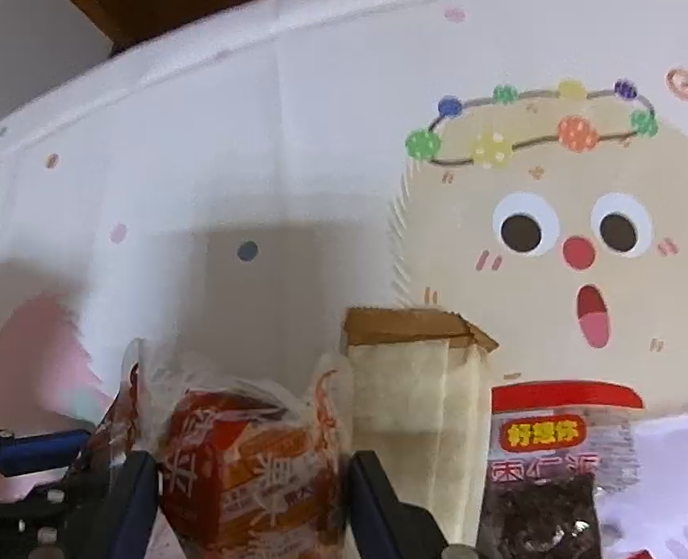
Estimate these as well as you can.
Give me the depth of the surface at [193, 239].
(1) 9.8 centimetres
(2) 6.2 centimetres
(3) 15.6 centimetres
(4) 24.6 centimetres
4
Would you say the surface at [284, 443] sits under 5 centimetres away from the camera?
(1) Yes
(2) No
2
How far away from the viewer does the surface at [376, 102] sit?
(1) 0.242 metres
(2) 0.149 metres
1
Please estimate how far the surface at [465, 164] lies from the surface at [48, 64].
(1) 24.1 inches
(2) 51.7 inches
2
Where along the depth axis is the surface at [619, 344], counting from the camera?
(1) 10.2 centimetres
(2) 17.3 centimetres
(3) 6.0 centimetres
2
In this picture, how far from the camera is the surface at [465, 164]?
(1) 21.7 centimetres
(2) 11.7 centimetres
1
